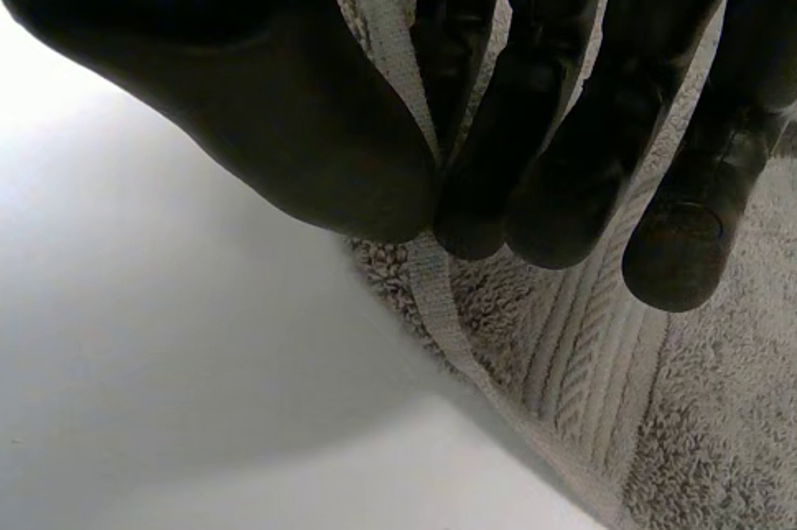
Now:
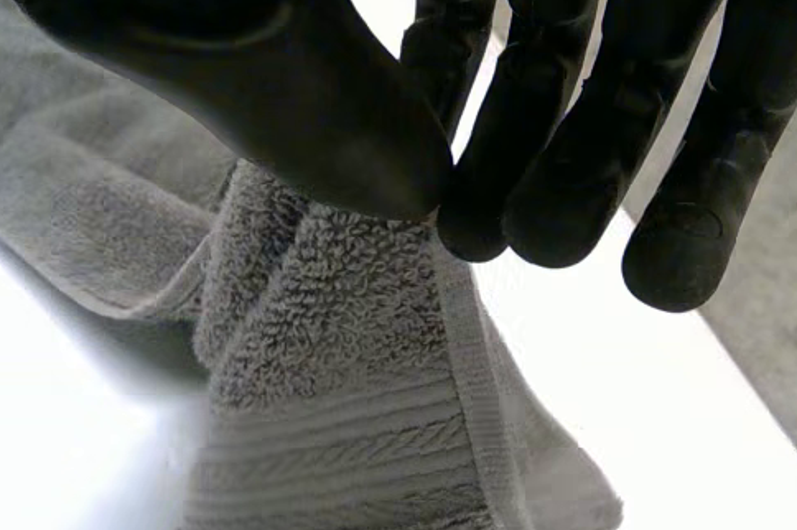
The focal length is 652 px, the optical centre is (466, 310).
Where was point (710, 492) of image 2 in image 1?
out of view
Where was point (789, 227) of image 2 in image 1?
out of view
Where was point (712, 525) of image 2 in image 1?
out of view
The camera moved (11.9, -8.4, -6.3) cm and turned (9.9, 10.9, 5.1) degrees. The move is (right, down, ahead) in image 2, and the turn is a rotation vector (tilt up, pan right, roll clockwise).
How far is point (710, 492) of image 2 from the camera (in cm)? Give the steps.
Same point in image 1: out of view, so can't triangulate
Estimated depth ~ 52.0 cm
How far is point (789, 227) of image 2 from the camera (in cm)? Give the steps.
Same point in image 1: out of view, so can't triangulate
Estimated depth ~ 67.9 cm
